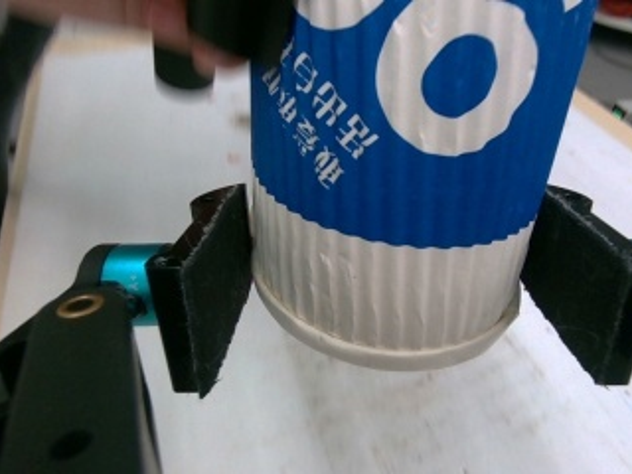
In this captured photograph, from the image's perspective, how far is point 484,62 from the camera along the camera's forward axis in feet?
0.22

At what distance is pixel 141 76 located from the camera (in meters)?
0.43

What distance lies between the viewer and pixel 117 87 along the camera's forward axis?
416mm

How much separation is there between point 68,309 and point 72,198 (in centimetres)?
27.0

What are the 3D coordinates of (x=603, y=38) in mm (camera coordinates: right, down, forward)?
(1651, -1142, 2320)

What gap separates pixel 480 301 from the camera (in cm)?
9.0

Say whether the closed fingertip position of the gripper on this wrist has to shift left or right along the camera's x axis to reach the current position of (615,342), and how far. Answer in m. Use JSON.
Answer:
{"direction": "right", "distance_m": 0.040}

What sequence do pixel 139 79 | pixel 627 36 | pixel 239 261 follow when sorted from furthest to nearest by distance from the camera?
pixel 627 36, pixel 139 79, pixel 239 261

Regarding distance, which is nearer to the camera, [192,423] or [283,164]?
[283,164]

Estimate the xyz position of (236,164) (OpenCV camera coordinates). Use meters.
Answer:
(-0.062, -0.056, 0.342)

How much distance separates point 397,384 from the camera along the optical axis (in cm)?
22.1

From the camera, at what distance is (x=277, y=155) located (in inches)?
3.33

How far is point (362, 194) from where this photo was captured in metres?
0.08

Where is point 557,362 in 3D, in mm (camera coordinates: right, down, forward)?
(136, 71, 230)

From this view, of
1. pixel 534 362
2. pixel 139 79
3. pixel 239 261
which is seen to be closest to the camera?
pixel 239 261

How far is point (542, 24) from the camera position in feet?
0.21

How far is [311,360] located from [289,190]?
0.16m

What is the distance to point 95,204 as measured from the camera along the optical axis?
1.009 ft

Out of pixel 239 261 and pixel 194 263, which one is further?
pixel 239 261

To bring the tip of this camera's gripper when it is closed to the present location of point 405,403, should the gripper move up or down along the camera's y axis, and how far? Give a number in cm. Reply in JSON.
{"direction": "down", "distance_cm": 7.6}

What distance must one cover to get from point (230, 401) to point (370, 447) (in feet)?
0.23

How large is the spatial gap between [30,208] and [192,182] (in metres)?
0.10

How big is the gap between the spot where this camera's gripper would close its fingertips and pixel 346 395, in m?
0.13

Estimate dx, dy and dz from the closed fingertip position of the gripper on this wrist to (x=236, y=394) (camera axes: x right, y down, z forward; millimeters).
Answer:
(-58, 70, 106)

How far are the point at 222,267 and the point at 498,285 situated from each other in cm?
6.0

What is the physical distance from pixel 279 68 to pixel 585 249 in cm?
7.4
